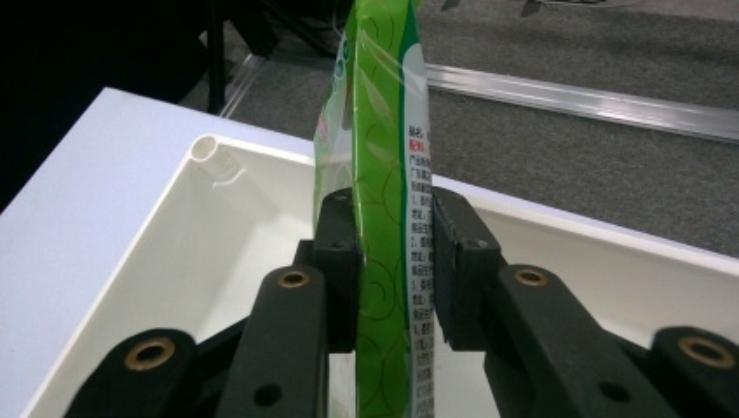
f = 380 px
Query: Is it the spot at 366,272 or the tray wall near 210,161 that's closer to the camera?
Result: That would be the spot at 366,272.
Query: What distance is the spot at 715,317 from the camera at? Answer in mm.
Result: I'd estimate 157 mm.
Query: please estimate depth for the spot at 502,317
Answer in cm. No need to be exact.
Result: Around 7 cm.
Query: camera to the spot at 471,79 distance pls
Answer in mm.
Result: Around 1182 mm.
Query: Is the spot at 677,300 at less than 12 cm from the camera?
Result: no
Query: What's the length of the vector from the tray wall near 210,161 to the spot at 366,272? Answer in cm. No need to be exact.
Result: It comes to 17 cm.
